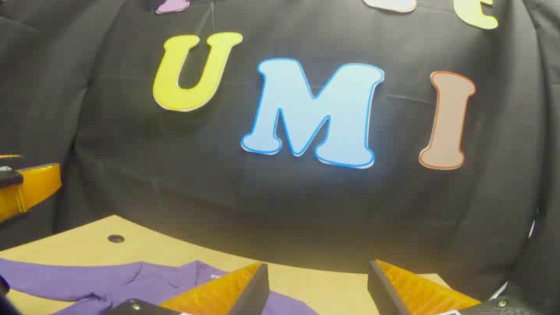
Looking through the camera, the surface at (150, 124) is about 75 centimetres away.
The surface at (110, 154) lies at a distance from the surface at (137, 167) of about 16 centimetres.
The segment joining the surface at (371, 197) and the surface at (458, 216) has a length of 28 centimetres.
